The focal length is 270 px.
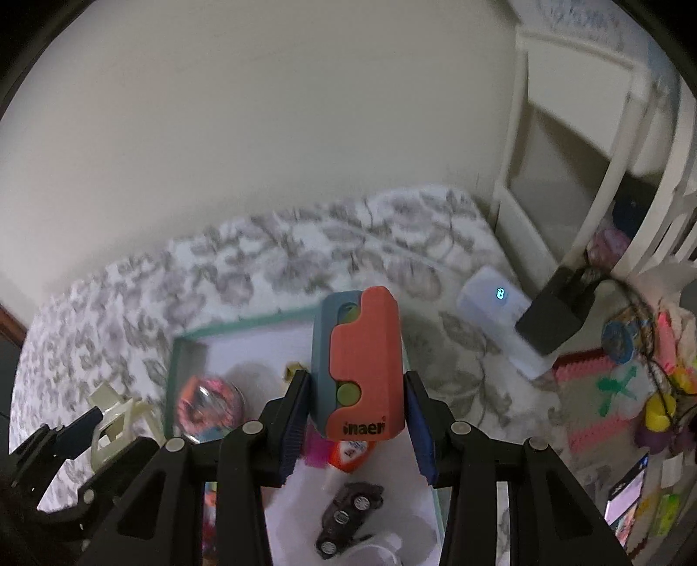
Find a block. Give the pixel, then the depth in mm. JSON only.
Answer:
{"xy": [360, 366], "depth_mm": 109}

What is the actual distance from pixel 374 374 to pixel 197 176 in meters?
0.391

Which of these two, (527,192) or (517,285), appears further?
(527,192)

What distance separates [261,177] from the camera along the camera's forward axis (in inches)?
13.43

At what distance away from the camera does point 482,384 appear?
21.0 cm

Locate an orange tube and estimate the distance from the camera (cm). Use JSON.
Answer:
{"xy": [351, 455], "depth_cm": 17.4}

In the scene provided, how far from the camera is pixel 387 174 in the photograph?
35.7 centimetres

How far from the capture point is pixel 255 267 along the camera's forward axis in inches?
12.31

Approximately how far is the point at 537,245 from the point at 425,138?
0.213 metres

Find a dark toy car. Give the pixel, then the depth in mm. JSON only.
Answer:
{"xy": [349, 518], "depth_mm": 139}

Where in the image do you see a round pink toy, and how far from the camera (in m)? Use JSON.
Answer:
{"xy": [211, 403], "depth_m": 0.202}

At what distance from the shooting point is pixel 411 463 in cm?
18.1

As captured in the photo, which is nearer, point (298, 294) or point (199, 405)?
point (199, 405)

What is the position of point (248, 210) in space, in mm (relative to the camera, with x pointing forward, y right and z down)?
(376, -163, -150)

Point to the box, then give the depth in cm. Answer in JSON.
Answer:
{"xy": [174, 366], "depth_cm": 22.7}

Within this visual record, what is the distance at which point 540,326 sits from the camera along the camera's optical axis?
0.172 m

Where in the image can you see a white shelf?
(562, 144)

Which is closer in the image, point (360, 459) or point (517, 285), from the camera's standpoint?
point (360, 459)

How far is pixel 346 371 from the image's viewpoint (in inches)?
4.31

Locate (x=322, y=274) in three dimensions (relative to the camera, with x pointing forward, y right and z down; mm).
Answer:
(293, -34, -36)

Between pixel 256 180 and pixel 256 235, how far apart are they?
8.6 cm

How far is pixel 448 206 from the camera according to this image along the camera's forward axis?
1.105ft

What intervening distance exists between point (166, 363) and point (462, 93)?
51.2 cm
